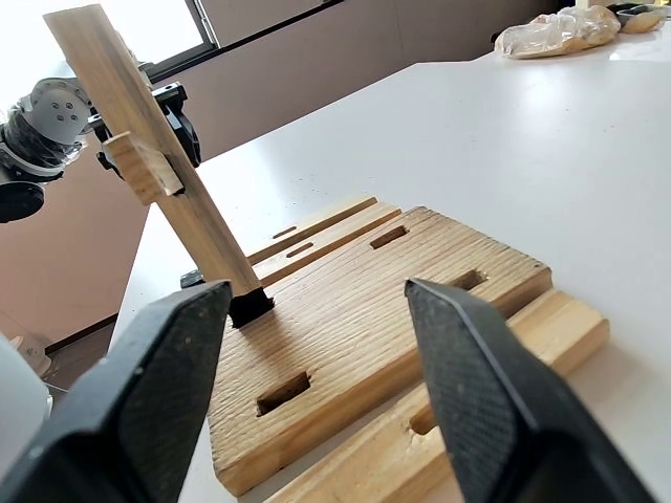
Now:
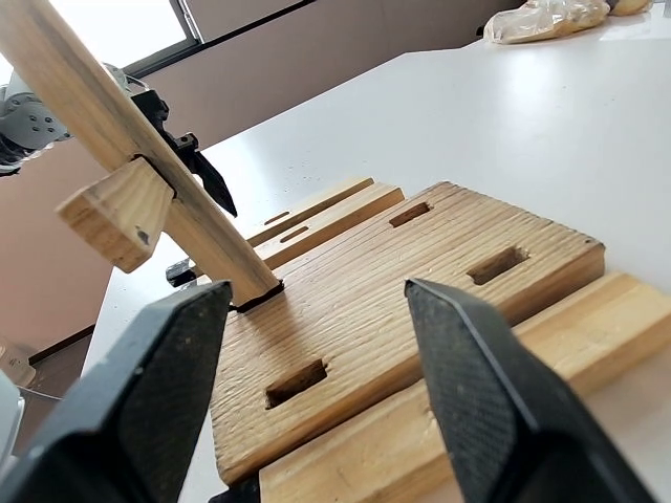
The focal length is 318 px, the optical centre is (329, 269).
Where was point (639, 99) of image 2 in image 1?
[637, 125]
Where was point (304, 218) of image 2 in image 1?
[308, 235]
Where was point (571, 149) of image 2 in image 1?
[564, 175]
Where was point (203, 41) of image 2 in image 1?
[220, 46]
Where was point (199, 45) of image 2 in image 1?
[216, 50]
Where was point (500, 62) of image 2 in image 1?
[509, 78]
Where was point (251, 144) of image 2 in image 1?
[264, 151]
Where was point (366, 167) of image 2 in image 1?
[371, 183]
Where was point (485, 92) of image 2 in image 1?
[490, 110]
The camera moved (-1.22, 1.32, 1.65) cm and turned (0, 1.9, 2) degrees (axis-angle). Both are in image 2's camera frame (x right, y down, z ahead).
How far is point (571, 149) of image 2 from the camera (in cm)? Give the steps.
In image 1: (564, 175)
Lens distortion: small
Without the rotation = (564, 175) rotated by (0, -1.9, -2) degrees = (545, 169)
Shift in x = 545 - 571 = -26 px
Pixels from centre = 545 - 329 = 216 px
Depth = (focal length * move right - pixels from centre * move ahead) / shift = (318 * (-1.22) - 216 * 1.65) / (-26) = (-387.96 - 356.4) / (-26) = -744.36 / (-26) = 28.6 cm
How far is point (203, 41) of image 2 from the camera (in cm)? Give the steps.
In image 1: (220, 46)
Lens distortion: small
Without the rotation = (220, 46) rotated by (0, -1.9, -2) degrees = (200, 47)
Shift in y = 47 - 41 = 6 px, too small to triangulate
Estimated depth ~ 113.5 cm
